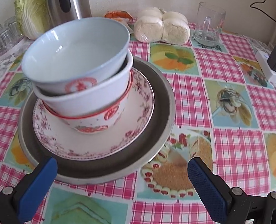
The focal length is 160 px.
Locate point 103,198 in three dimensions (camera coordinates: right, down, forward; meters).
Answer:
(-0.045, 0.120, 0.190)

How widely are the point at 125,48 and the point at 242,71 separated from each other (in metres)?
0.367

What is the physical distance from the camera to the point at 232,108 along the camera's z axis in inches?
11.03

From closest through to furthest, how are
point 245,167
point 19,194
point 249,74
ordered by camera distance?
point 19,194, point 245,167, point 249,74

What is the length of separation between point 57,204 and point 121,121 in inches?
6.25

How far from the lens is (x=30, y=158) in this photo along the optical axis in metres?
0.155

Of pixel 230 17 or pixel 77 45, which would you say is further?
pixel 230 17

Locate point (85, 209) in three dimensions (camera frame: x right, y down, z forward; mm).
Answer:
(-69, 135, 178)

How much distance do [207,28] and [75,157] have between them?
39.9 cm

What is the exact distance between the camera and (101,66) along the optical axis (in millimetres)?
112

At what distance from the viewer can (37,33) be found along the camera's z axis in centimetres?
40.3

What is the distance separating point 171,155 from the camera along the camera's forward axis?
0.755 ft

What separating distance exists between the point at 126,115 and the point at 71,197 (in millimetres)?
147

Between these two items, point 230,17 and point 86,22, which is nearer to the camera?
point 86,22

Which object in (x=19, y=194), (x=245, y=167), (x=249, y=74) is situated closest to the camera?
(x=19, y=194)

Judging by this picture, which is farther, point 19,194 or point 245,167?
point 245,167

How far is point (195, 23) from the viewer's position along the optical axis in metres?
0.531

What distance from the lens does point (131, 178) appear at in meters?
0.210

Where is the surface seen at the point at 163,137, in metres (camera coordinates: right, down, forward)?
(0.029, 0.030, 0.176)

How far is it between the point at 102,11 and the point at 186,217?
26.31 inches

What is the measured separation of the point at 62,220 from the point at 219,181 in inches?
8.15

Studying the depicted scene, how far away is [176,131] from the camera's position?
9.97 inches

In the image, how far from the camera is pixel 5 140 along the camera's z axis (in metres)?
0.230
